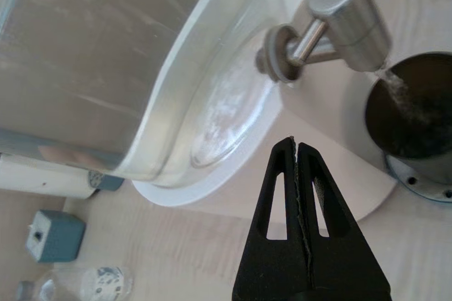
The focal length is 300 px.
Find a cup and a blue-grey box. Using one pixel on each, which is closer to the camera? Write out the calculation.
Cup: at (430, 106), depth ≈ 22.7 cm
Blue-grey box: at (56, 236), depth ≈ 77.6 cm
Compare the depths: 22.7 < 77.6
Closer to the camera: cup
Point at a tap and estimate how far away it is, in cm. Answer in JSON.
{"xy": [352, 29], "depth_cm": 13.3}
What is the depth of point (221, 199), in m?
0.199
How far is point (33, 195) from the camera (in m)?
0.972
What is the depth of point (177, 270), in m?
0.552
